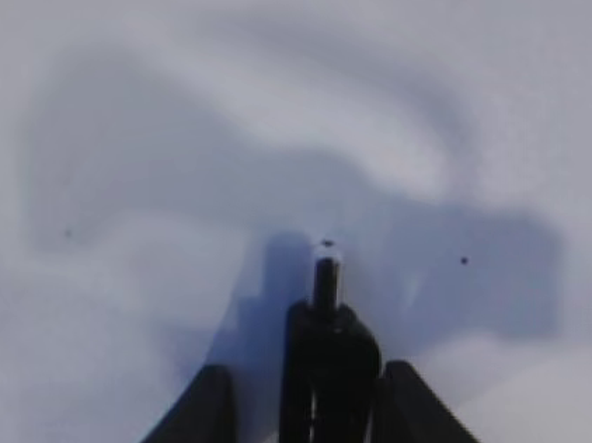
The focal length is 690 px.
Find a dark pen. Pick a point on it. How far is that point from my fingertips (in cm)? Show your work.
Where the fingertips would meet: pixel (299, 384), depth ≈ 12.1 cm
Dark pen: pixel (333, 356), depth ≈ 10.9 cm
Forward = object depth − fingertip depth = 10.9 − 12.1 = -1.2 cm
Right of the fingertips ≈ 0.6 cm
Down from the fingertips ≈ -0.7 cm
Total distance = √(forward² + right² + down²) = √((-1.2)² + 0.6² + (-0.7)²) = 1.5 cm
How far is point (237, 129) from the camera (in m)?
0.10
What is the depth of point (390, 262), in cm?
11.4
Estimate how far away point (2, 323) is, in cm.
11.2
